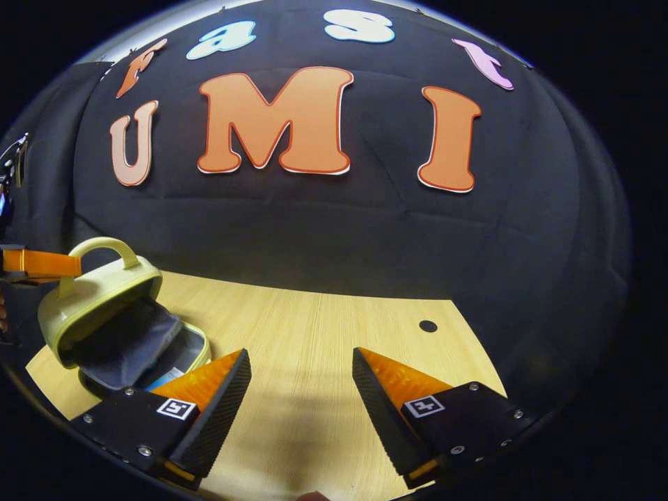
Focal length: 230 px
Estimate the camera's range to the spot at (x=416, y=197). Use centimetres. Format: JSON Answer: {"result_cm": 46.9}
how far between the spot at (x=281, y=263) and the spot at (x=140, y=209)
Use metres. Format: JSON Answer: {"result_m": 0.498}
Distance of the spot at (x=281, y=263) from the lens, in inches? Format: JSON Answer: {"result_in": 22.9}
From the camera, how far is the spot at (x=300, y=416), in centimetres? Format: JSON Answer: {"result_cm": 26.8}
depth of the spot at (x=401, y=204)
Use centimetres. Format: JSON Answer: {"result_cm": 47.9}
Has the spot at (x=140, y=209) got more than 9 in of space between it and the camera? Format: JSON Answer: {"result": true}
